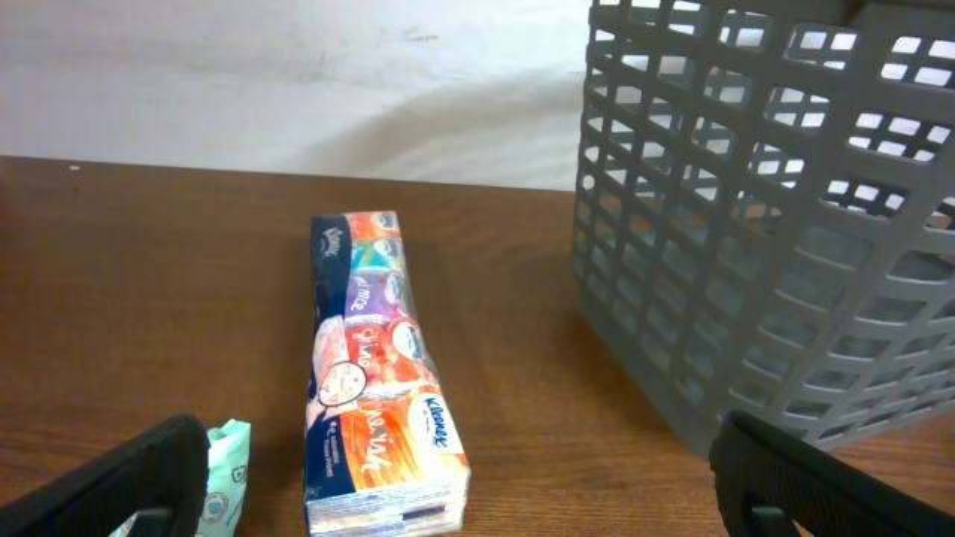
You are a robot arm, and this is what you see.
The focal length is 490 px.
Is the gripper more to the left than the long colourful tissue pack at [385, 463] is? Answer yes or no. no
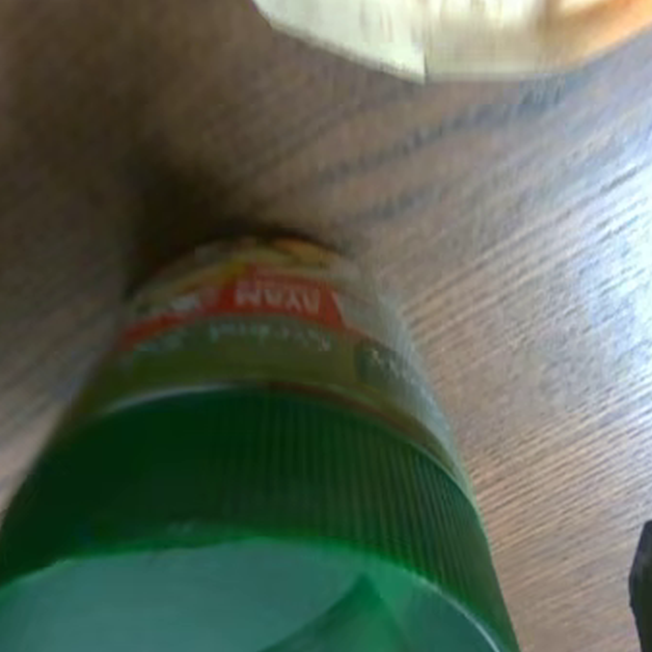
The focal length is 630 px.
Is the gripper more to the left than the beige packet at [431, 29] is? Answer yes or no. yes
